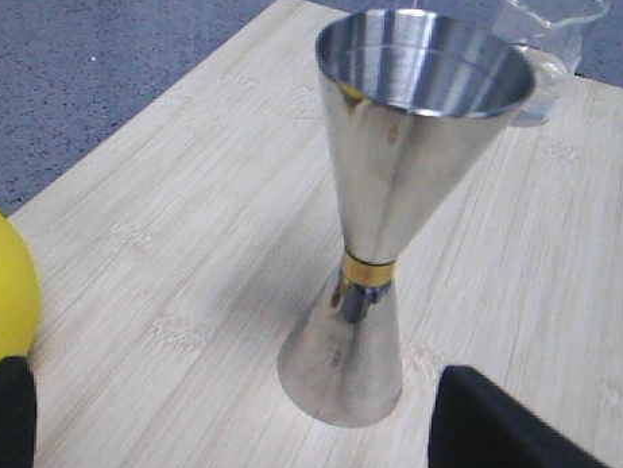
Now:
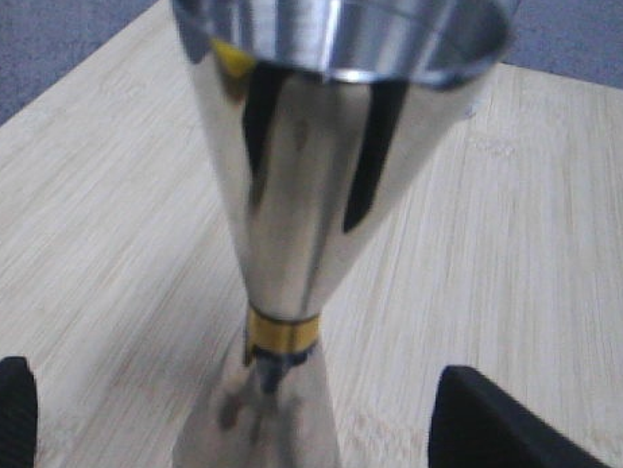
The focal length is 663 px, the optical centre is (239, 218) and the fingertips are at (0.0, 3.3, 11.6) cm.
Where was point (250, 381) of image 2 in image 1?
[341, 305]
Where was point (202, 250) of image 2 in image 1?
[302, 216]
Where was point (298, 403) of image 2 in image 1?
[374, 325]
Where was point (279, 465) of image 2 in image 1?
[357, 369]
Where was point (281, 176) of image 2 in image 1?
[376, 169]
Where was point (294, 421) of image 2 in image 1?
[370, 338]
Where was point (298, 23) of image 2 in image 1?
[395, 64]
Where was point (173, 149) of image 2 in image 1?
[280, 135]
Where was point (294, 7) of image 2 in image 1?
[393, 53]
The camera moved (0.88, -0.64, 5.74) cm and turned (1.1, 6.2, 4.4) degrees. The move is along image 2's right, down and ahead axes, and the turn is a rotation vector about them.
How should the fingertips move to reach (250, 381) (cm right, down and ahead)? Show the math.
Same point in image 1: (341, 305)
Lens distortion: small
Corrected for the turn = (341, 305) rotated by (-1.1, -6.2, -4.4) degrees = (275, 312)
Disparity in y = 312 - 381 = -69 px
Pixels from centre = 312 - 218 = 94 px
Depth = (focal length * move down - pixels from centre * move ahead) / disparity = (663 * (-0.64) - 94 * 5.74) / (-69) = (-424.32 - 539.56) / (-69) = -963.88 / (-69) = 14.0 cm
Right of the camera = (x - centre x) * depth / focal length = (250 - 239) * 14.0 / 663 = 0.2 cm
Down from the camera = (y - centre y) * depth / focal length = (381 - 218) * 14.0 / 663 = 3.4 cm
Offset = (right, down, depth) - fingertips = (0.2, 3.4, 14.0) - (0.0, 3.3, 11.6) = (0.2, 0.1, 2.4) cm
Between the fingers? no
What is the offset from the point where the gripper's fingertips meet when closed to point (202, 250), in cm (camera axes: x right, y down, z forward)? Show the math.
Same point in image 1: (302, 216)
Lens distortion: small
Corrected for the turn = (302, 216) rotated by (-1.1, -6.2, -4.4) degrees = (230, 227)
Disparity in x = 230 - 202 = 28 px
Pixels from centre = 230 - 239 = -9 px
Depth = (focal length * move right - pixels from centre * move ahead) / disparity = (663 * 0.88 - (-9) * 5.74) / 28 = (583.44 - (-51.66)) / 28 = 635.1 / 28 = 22.7 cm
Right of the camera = (x - centre x) * depth / focal length = (202 - 239) * 22.7 / 663 = -1.3 cm
Down from the camera = (y - centre y) * depth / focal length = (250 - 218) * 22.7 / 663 = 1.1 cm
Offset = (right, down, depth) - fingertips = (-1.3, 1.1, 22.7) - (0.0, 3.3, 11.6) = (-1.3, -2.2, 11.1) cm
Between the fingers? no
